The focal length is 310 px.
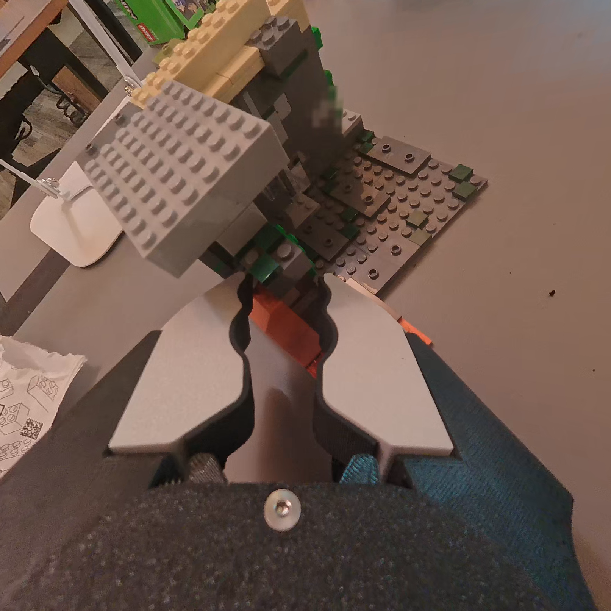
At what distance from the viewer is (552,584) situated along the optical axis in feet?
0.158

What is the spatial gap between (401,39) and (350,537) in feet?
0.950

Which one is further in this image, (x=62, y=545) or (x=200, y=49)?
(x=200, y=49)

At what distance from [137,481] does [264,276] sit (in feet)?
0.222

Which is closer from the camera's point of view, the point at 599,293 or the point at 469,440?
the point at 469,440

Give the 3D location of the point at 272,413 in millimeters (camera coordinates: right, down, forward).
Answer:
(-17, 53, 151)

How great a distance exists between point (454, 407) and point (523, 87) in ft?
0.627

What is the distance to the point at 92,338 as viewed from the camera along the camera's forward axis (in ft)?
0.710

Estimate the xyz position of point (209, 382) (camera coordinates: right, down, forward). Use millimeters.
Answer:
(-24, 19, 75)

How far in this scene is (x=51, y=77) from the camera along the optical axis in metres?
1.085

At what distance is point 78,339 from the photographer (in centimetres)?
22.2

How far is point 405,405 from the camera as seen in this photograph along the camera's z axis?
0.240 ft

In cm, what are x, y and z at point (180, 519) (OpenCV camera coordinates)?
(-2.0, 3.3, 4.7)

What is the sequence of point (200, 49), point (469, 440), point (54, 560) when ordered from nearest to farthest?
point (54, 560) < point (469, 440) < point (200, 49)

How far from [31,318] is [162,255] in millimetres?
266

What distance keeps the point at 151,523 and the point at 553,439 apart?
0.427 feet

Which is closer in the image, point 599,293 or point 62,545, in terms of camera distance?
point 62,545

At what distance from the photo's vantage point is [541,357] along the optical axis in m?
0.124

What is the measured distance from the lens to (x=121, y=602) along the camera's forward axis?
3.9 cm

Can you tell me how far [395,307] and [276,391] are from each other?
72 mm

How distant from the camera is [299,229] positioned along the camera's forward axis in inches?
6.95

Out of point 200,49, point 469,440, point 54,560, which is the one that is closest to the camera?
point 54,560

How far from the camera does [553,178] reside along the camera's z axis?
147 millimetres
